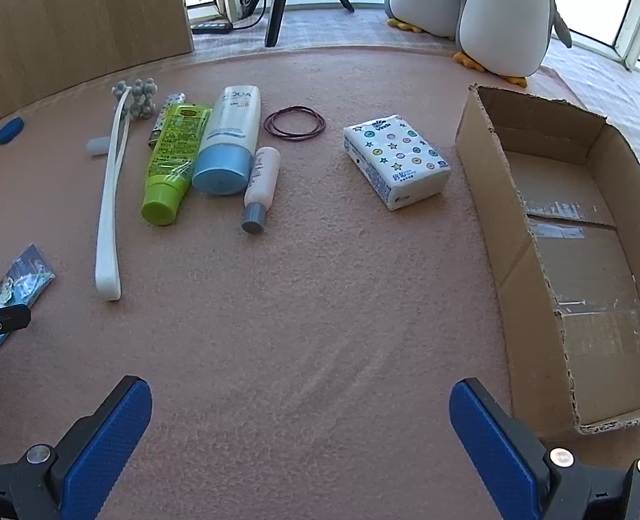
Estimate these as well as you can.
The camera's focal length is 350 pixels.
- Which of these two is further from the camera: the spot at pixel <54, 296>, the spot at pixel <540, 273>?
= spot at pixel <54, 296>
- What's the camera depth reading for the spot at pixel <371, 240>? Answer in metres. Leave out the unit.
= 0.244
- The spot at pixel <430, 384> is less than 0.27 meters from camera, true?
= yes
